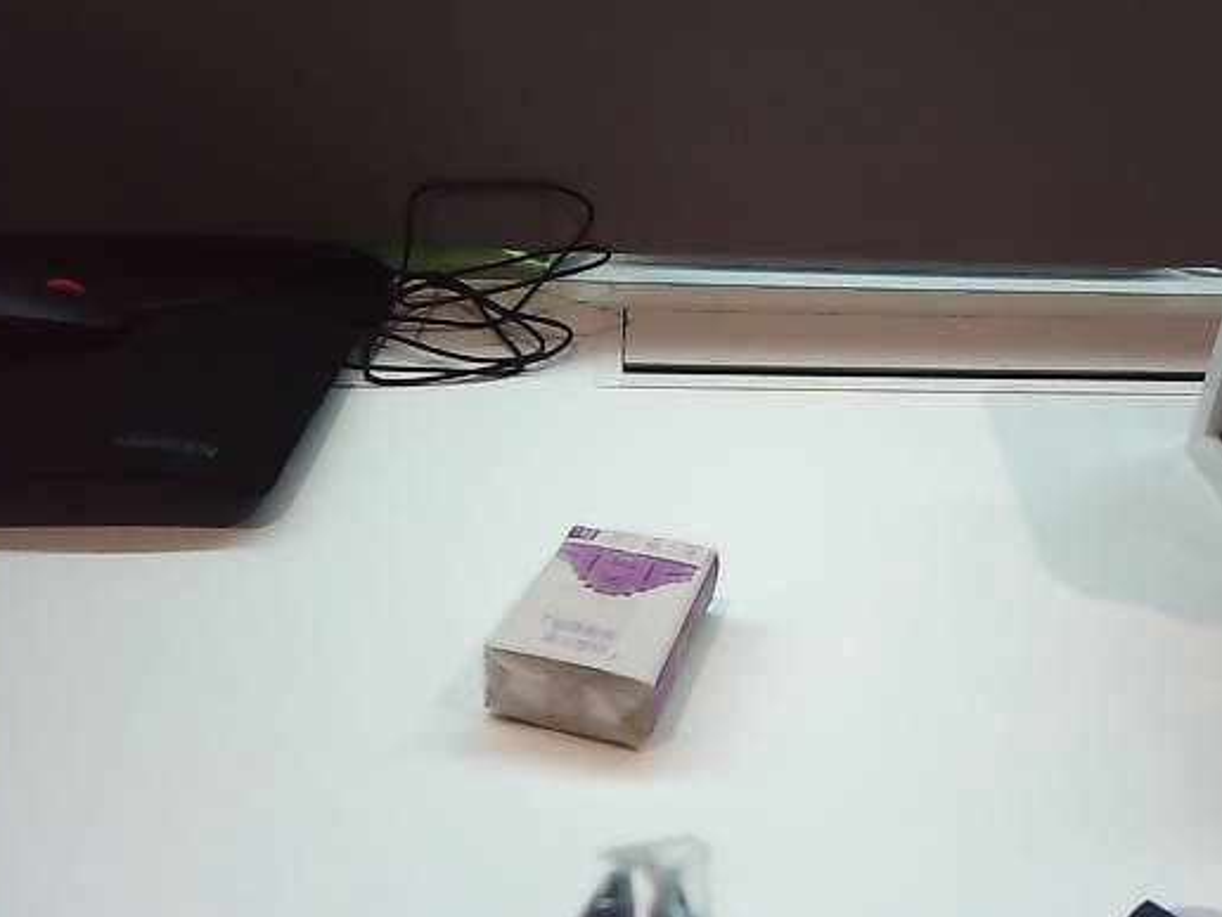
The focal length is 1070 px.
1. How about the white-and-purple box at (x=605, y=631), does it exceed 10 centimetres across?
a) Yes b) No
b
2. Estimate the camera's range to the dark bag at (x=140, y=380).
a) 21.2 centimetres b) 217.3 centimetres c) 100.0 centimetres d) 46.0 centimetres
d
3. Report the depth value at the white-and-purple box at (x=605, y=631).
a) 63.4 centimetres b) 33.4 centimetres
b
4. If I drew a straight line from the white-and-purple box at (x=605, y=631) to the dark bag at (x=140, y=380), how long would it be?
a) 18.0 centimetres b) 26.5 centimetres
b
